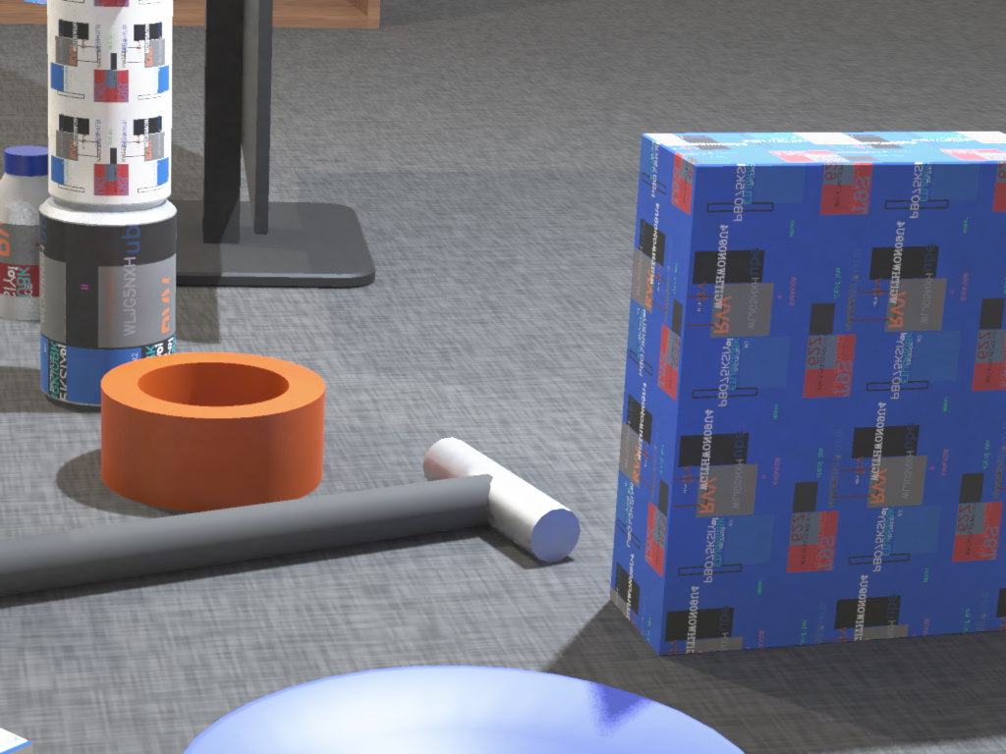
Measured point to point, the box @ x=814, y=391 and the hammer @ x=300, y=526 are 0.251 m apart.
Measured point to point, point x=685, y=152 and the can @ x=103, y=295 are 0.418 m apart.
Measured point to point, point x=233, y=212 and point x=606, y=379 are 0.356 m apart.
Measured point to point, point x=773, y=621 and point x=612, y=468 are 0.236 m apart.
